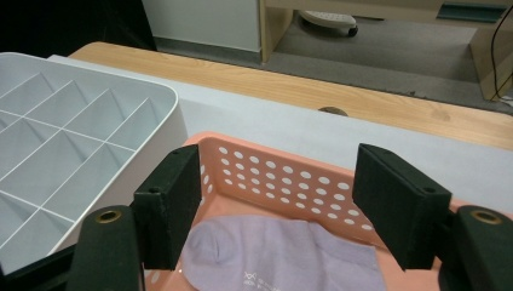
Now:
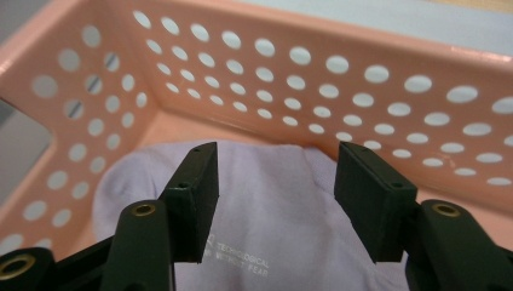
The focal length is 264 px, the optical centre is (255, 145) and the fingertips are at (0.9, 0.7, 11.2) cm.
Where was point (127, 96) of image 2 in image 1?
[204, 187]
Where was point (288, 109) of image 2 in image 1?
[299, 199]
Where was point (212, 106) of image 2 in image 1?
[251, 193]
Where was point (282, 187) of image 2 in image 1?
[296, 246]
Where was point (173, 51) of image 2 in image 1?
[236, 165]
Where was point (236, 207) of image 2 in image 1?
[268, 258]
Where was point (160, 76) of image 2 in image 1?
[222, 175]
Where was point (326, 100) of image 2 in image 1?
[320, 195]
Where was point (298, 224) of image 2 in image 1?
[306, 269]
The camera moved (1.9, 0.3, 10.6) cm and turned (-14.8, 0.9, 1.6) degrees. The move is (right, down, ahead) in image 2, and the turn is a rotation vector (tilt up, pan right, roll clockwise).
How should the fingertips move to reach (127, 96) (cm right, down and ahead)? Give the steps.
Same point in image 1: (204, 187)
Lens distortion: small
With the camera's turn undone = (204, 187) rotated by (14.8, -0.9, -1.6) degrees = (200, 120)
Parallax in x = 200 - 127 = 73 px
Pixels from centre = 200 - 255 = -55 px
Depth = (focal length * move right - pixels from centre * move ahead) / parallax = (264 * 1.9 - (-55) * 10.6) / 73 = (501.6 - (-583)) / 73 = 1084.6 / 73 = 14.9 cm
Right of the camera = (x - centre x) * depth / focal length = (127 - 255) * 14.9 / 264 = -7.2 cm
Down from the camera = (y - centre y) * depth / focal length = (96 - 145) * 14.9 / 264 = -2.8 cm
From the fingertips = (right, down, depth) - fingertips = (-7.2, -2.8, 14.9) - (0.9, 0.7, 11.2) = (-8.1, -3.5, 3.7) cm
Between the fingers? no
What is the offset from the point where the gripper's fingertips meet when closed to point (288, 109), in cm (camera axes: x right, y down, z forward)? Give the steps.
Same point in image 1: (299, 199)
Lens distortion: small, but the shift is too small to rely on once the turn is undone
Depth by eye ≈ 13.7 cm
Right of the camera = (x - centre x) * depth / focal length = (288 - 255) * 13.7 / 264 = 1.7 cm
Down from the camera = (y - centre y) * depth / focal length = (109 - 145) * 13.7 / 264 = -1.9 cm
From the fingertips = (right, down, depth) - fingertips = (1.7, -1.9, 13.7) - (0.9, 0.7, 11.2) = (0.8, -2.6, 2.5) cm
Between the fingers? no
